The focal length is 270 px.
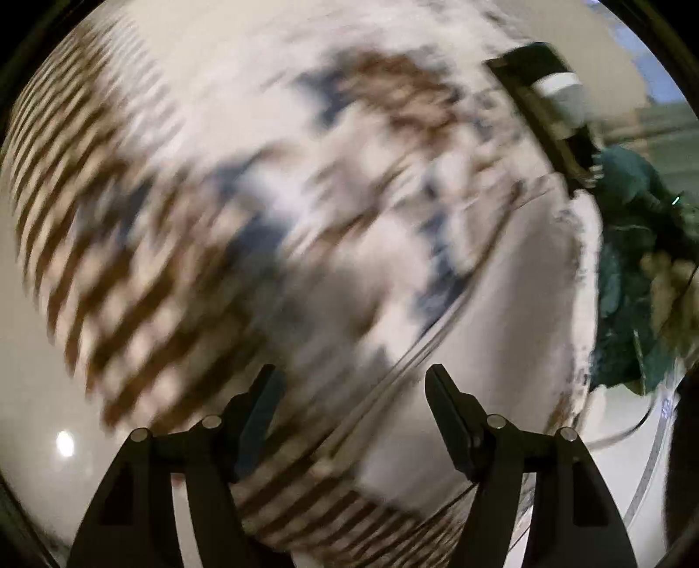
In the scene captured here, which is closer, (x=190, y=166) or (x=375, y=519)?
(x=190, y=166)

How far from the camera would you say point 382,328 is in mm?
204

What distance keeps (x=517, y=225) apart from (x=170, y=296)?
0.386m

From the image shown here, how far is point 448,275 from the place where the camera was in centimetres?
23.5

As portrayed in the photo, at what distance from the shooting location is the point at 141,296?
0.127 m

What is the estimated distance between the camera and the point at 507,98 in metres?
0.314

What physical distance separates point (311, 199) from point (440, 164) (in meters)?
0.140

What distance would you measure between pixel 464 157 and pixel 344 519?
1.291ft

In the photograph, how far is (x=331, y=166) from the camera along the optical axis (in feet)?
0.600

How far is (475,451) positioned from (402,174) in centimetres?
20.7

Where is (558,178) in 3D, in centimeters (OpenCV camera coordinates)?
(41.6, -23.3, 38.5)

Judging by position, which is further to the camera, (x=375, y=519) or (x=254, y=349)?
(x=375, y=519)

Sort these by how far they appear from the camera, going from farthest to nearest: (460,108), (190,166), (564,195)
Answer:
(564,195) > (460,108) > (190,166)

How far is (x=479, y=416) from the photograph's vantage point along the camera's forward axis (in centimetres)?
7.7

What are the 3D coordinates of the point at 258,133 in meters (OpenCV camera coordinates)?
(-0.067, -0.115, 0.159)

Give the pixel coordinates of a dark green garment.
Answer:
(633, 271)

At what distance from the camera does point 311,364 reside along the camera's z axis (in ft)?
0.585

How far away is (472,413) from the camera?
79 mm
